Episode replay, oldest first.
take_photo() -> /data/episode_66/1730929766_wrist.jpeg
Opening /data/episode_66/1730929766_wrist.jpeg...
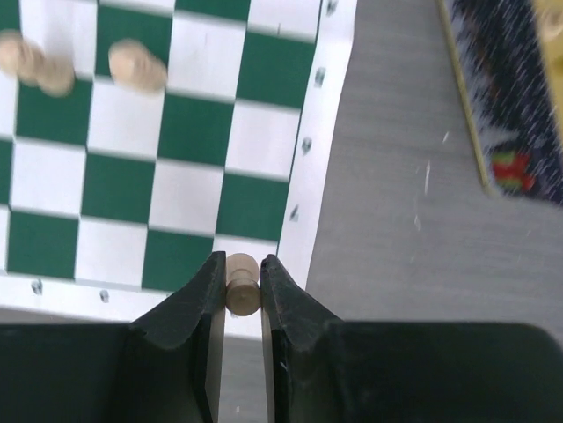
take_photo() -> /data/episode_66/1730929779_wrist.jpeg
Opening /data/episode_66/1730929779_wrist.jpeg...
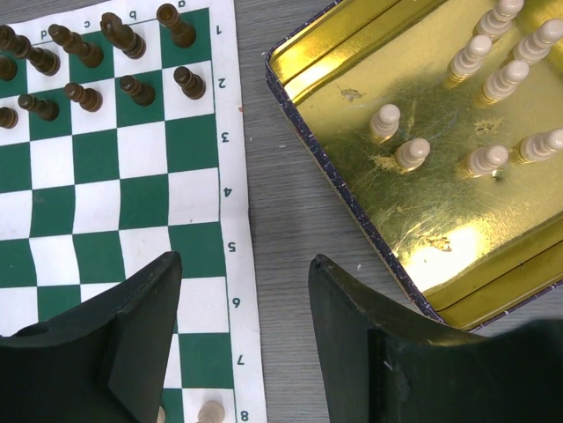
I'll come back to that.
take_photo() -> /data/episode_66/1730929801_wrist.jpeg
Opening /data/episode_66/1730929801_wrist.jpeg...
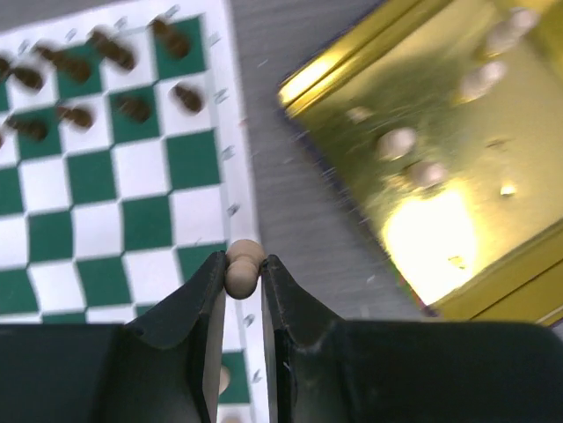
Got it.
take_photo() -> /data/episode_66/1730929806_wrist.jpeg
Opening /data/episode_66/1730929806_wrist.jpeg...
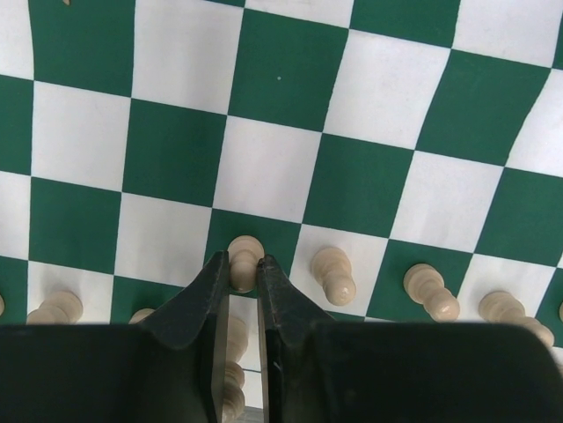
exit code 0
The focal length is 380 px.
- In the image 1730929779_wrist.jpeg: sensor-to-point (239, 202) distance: 0.250 meters.
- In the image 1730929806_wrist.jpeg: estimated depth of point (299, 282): 0.164 meters.
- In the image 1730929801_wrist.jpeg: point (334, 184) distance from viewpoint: 0.239 meters.
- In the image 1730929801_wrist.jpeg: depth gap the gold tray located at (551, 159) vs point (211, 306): 0.138 meters.
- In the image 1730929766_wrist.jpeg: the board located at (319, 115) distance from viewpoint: 0.210 meters.
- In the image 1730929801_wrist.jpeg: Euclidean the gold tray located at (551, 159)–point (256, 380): 0.222 meters.
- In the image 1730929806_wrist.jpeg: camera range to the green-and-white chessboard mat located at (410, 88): 0.145 meters.
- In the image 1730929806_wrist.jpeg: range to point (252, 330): 0.169 meters.
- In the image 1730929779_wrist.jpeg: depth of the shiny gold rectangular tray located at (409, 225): 0.233 meters.
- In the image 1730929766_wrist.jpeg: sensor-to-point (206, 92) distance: 0.199 meters.
